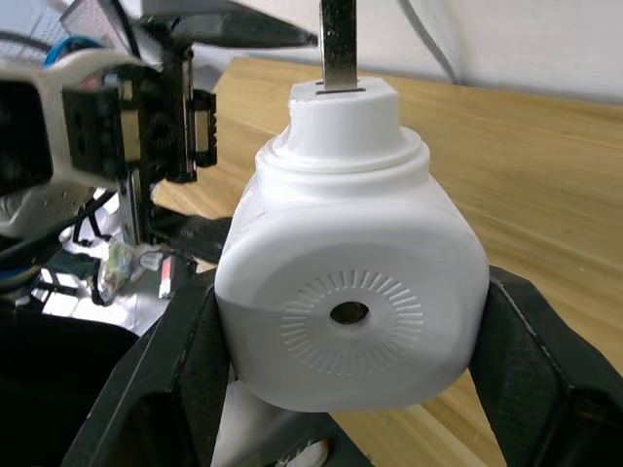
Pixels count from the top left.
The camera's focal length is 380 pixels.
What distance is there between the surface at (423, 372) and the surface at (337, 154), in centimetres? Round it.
Straight line: 5 cm.
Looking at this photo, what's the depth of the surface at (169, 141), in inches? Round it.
The camera is 7 in from the surface at (169, 141).
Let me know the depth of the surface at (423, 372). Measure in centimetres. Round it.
About 8 cm from the camera.
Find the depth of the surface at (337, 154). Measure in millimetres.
It's 72 mm away.
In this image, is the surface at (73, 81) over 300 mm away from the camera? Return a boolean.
False
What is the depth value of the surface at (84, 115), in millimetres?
The surface at (84, 115) sits about 144 mm away.
